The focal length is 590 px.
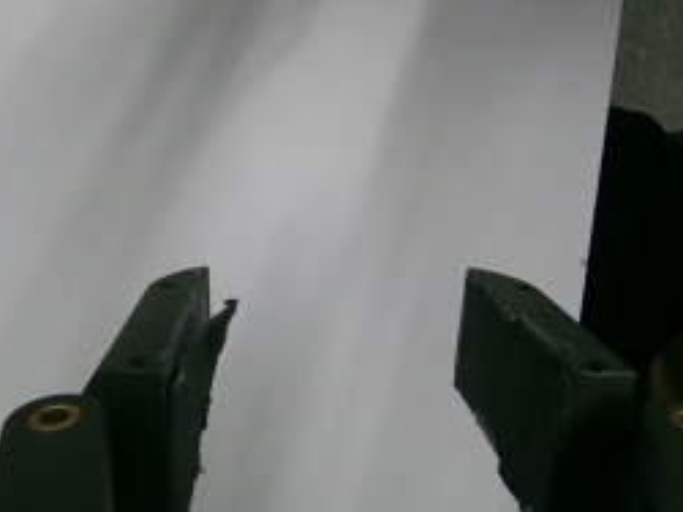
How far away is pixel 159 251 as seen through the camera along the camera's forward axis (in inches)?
9.16

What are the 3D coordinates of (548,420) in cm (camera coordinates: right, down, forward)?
(2.6, 2.1, 7.7)

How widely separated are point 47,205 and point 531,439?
0.715 feet

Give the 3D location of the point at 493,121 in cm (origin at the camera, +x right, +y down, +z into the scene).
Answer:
(6.8, -6.0, 27.5)

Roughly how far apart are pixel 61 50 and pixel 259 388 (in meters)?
0.18

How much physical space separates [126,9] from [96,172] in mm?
90

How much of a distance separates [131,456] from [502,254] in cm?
20.1

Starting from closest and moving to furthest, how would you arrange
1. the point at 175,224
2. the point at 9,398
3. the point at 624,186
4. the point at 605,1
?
the point at 9,398, the point at 175,224, the point at 605,1, the point at 624,186

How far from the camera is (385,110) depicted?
10.68 inches

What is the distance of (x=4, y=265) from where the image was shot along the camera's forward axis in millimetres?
223

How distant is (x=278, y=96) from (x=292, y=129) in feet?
0.06

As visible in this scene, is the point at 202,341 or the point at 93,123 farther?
the point at 93,123

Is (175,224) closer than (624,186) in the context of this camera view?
Yes

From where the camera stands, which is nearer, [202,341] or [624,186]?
[202,341]

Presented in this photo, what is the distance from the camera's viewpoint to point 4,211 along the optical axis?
232 mm

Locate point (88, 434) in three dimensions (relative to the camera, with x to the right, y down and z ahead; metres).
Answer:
(-0.028, 0.020, 0.063)

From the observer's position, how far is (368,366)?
22.4cm

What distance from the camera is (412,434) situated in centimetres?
21.6

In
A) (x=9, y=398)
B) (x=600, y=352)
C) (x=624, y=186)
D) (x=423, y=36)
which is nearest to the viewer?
(x=600, y=352)

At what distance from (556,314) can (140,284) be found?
0.580ft

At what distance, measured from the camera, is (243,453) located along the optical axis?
20.7 centimetres

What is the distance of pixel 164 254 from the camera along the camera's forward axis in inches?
9.15

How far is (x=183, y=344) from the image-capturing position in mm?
84
